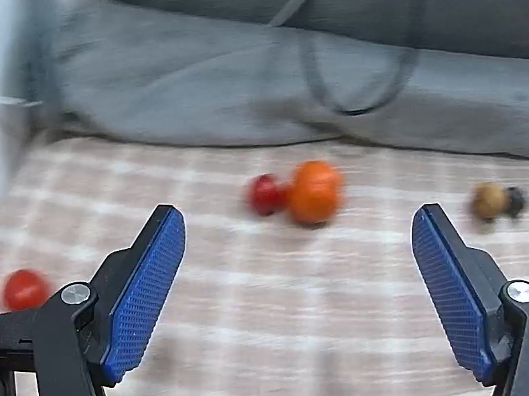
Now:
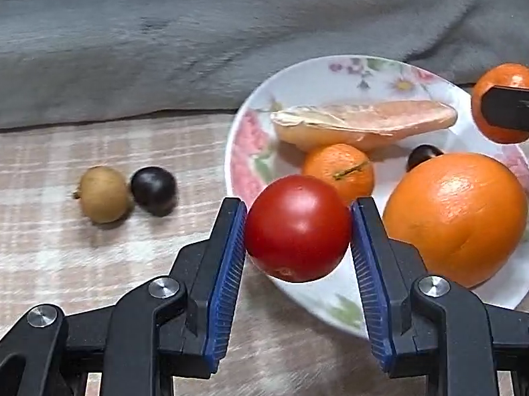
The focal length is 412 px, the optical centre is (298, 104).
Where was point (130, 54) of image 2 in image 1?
[504, 113]
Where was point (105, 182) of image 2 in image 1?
[499, 192]
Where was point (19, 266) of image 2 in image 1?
hidden
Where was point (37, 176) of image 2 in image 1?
[427, 184]
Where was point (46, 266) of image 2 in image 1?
hidden
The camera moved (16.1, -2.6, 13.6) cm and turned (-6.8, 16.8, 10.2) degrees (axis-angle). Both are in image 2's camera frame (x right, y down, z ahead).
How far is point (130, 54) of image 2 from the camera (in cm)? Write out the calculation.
Same point in image 1: (504, 113)
Lens distortion: too large to triangulate
Depth by eye ≈ 20.9 cm
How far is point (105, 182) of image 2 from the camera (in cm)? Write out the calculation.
Same point in image 1: (499, 192)
Lens distortion: too large to triangulate
Depth by eye ≈ 17.8 cm
